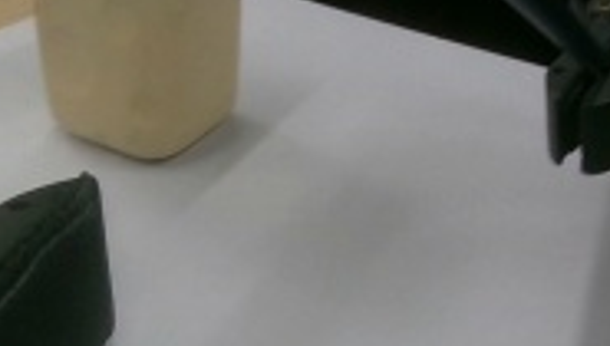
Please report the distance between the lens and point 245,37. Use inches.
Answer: 20.4 inches, roughly.
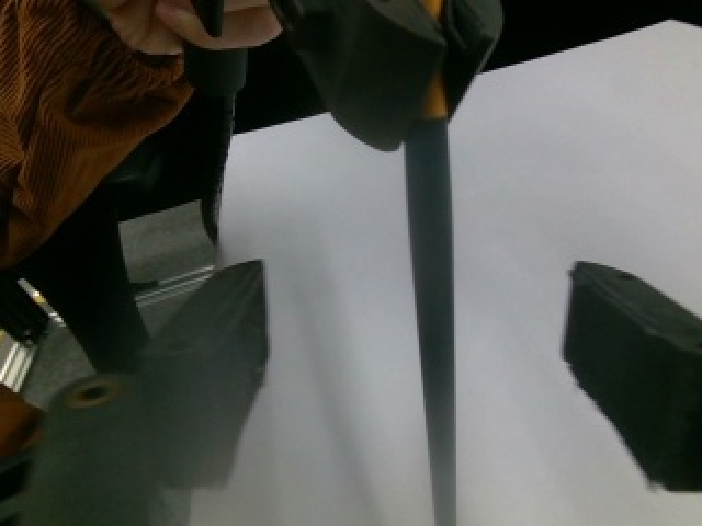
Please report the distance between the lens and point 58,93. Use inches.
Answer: 9.0 inches, roughly.
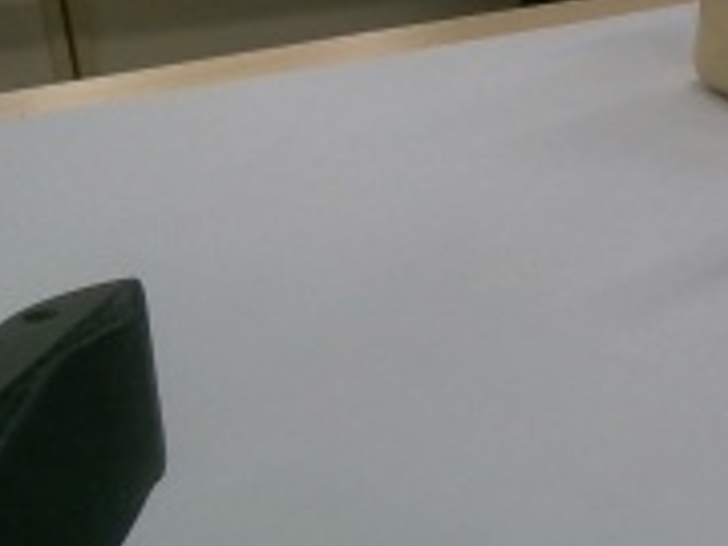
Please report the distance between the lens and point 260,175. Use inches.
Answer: 15.7 inches, roughly.
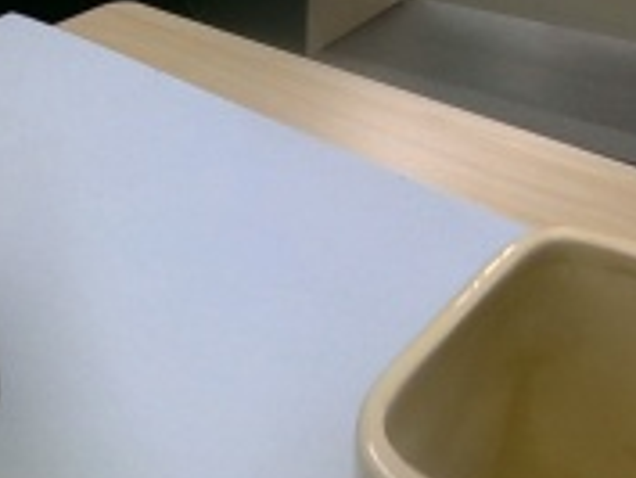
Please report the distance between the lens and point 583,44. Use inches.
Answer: 69.4 inches, roughly.
